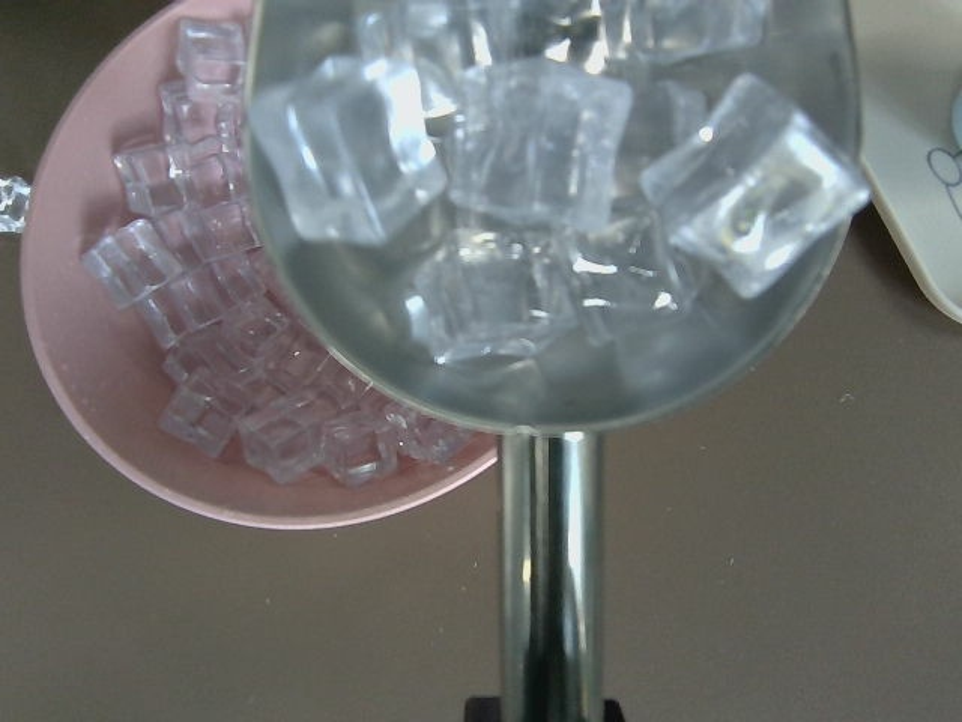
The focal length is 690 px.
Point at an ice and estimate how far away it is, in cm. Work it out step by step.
Location: (756, 187)
Edges: (696, 136), (808, 248)
Size in the image = √((808 − 696)² + (248 − 136)²) = 158 px
Physical size ≈ 2.5 cm
Distance from the camera = focal length × physical size / size in the image = 690 × 2.5 / 158 = 10.9 cm
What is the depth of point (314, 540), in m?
0.297
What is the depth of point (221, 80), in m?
0.252
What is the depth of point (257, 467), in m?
0.250
